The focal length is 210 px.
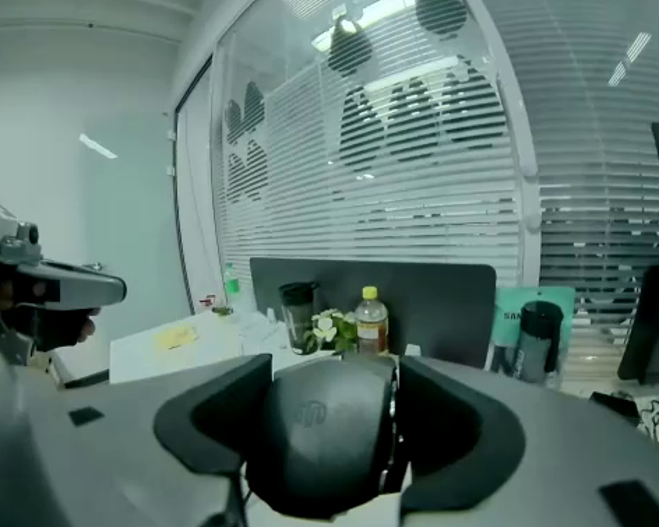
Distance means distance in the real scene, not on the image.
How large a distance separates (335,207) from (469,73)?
483 mm

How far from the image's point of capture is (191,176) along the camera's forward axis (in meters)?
1.360

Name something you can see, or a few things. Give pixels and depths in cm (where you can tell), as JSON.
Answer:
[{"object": "bottle", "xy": [370, 320], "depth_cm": 40.7}, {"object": "dark cup", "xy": [299, 312], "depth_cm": 52.2}, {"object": "mouse", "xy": [313, 443]}]

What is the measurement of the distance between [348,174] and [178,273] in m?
1.706

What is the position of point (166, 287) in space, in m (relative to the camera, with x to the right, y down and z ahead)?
(-1.352, 0.216, 1.528)

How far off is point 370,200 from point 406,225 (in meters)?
0.119

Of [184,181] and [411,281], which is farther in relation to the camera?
[184,181]

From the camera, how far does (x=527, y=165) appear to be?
259mm

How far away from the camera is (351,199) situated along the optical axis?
56.0 cm

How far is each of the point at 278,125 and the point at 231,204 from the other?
1.569ft

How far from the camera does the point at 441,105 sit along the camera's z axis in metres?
0.364

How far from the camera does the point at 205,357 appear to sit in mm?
555

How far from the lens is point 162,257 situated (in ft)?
4.881

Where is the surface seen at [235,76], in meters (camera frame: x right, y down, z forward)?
(-0.498, -0.942, 0.798)

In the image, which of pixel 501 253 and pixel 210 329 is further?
pixel 210 329

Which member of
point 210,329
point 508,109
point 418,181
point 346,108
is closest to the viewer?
point 508,109

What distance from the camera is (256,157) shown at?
799 mm

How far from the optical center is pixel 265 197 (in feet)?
2.607
